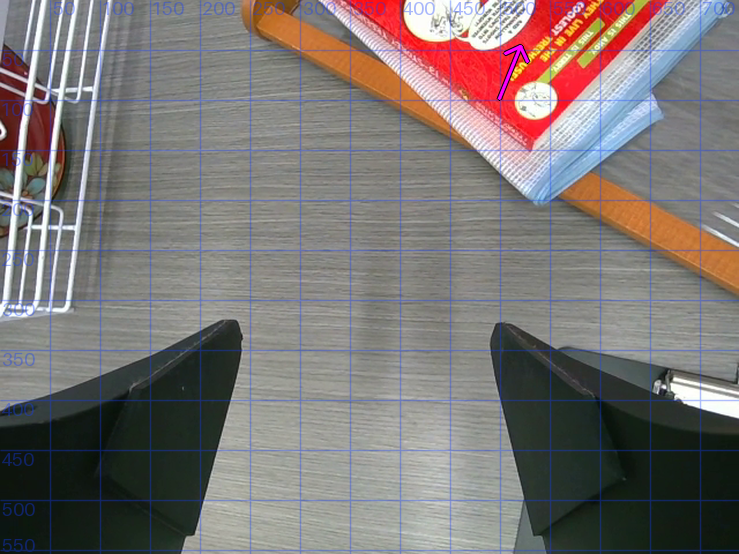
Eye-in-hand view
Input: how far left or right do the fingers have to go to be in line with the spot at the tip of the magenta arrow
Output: 8.9 cm right
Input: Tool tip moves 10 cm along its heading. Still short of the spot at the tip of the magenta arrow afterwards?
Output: yep
